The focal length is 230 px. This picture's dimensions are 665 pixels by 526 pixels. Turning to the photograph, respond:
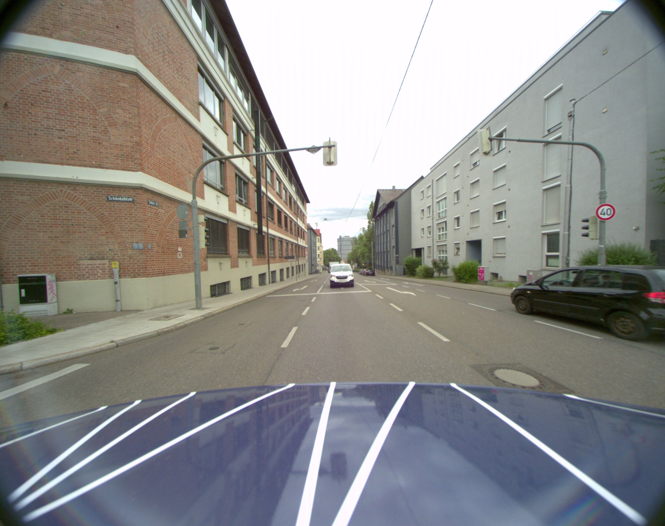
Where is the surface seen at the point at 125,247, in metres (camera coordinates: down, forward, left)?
(-0.58, 7.62, 6.80)

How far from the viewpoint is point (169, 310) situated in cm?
869

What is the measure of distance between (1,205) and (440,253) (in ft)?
107

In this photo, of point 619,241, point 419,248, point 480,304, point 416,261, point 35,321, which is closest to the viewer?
point 35,321

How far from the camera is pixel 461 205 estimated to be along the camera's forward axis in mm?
23770

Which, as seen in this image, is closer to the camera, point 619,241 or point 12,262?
point 12,262

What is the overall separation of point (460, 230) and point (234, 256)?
71.2 feet

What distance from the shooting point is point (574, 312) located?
550 cm

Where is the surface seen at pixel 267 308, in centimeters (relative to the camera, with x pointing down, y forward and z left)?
(181, 988, 281)

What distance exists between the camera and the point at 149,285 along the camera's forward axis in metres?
8.03

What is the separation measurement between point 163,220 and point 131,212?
113 centimetres

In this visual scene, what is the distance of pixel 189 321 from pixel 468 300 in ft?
36.5

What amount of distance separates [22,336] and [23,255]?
3.69 m

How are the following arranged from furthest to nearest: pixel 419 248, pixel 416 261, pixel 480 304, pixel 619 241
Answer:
pixel 419 248
pixel 416 261
pixel 619 241
pixel 480 304

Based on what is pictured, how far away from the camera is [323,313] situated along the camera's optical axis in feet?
26.8

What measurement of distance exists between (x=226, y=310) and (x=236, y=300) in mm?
3116

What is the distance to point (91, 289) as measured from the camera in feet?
24.0

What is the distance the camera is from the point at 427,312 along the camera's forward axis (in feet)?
26.3

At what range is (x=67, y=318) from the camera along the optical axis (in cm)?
707

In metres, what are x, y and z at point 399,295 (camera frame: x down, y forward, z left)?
(1.60, 12.55, -3.52)

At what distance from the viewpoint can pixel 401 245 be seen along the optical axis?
3940cm

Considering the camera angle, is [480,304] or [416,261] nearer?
[480,304]
